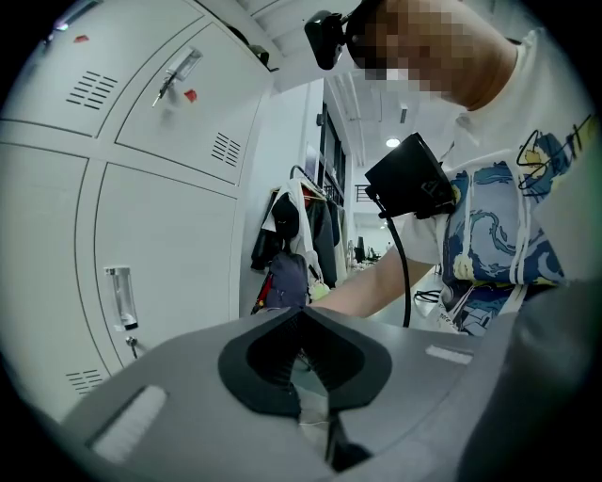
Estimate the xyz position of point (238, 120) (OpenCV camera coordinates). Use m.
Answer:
(-0.158, -0.296, 0.278)

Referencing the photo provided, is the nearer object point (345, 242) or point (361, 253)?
point (345, 242)

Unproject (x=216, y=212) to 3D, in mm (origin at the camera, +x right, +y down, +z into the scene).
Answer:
(-181, -56, 275)

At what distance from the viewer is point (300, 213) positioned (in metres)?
0.846

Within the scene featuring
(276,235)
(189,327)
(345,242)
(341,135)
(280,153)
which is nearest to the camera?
(189,327)

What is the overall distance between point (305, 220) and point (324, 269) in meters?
0.430

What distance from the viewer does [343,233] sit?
4.512ft

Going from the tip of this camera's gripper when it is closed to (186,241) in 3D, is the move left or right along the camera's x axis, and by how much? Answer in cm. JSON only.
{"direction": "left", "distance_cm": 22.1}

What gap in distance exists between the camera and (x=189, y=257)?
0.227 metres

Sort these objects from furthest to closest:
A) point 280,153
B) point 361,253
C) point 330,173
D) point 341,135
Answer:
point 361,253, point 341,135, point 330,173, point 280,153

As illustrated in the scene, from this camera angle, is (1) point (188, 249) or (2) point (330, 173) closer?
(1) point (188, 249)

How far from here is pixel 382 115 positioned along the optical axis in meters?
3.072

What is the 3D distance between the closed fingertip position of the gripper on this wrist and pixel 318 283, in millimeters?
774

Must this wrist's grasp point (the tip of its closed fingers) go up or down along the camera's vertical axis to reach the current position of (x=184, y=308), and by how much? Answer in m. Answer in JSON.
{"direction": "down", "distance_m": 0.083}

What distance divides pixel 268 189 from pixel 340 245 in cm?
77.2

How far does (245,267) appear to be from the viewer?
0.926 meters

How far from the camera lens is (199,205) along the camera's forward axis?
0.238 metres

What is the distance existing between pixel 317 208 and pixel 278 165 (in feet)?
1.691

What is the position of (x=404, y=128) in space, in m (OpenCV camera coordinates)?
(3.294, -3.518, 3.243)

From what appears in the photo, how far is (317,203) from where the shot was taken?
1.125 metres

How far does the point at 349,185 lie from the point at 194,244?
5.485 m

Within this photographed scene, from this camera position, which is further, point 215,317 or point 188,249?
point 215,317

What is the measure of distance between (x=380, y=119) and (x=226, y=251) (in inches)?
210.30

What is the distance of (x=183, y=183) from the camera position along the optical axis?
20.2 cm

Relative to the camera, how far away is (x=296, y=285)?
0.717 meters

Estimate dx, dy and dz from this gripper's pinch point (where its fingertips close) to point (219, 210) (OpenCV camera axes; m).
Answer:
(-0.186, -0.115, 0.171)

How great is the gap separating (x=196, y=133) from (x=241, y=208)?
0.195 meters
